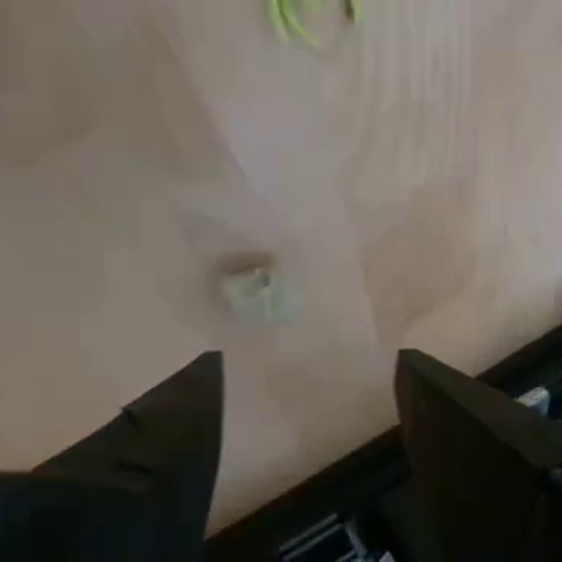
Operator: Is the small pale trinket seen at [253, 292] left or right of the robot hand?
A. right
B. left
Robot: B. left
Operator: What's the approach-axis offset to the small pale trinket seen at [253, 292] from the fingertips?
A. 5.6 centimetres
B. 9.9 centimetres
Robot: A. 5.6 centimetres
